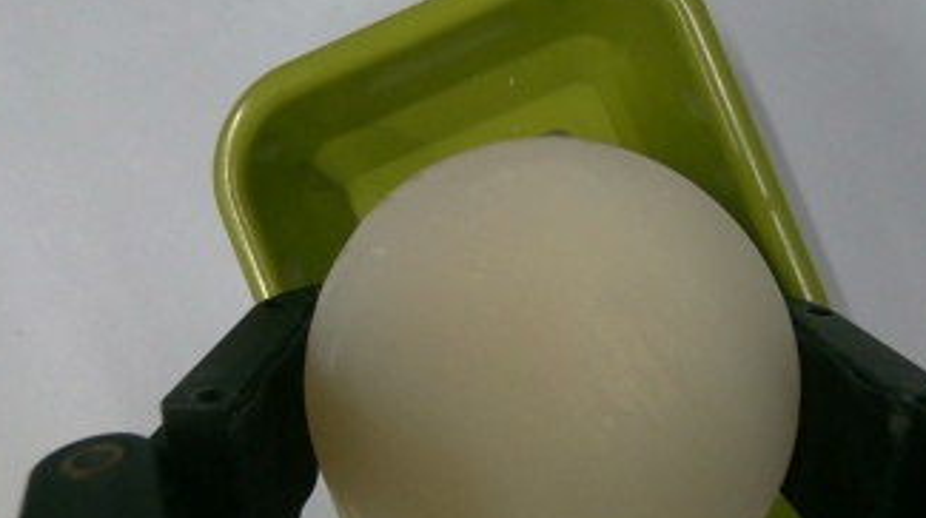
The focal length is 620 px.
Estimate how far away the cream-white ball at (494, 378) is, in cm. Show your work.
Actual size ~ 6.1 cm
Edges: (306, 378), (796, 378)
Size in pixels = 796 - 306 = 490 px
Distance = focal length * actual size / size in pixels = 620 * 6.1 / 490 = 7.7 cm
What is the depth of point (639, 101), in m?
0.125
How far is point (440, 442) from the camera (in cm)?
7.2
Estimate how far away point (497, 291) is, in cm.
7.1
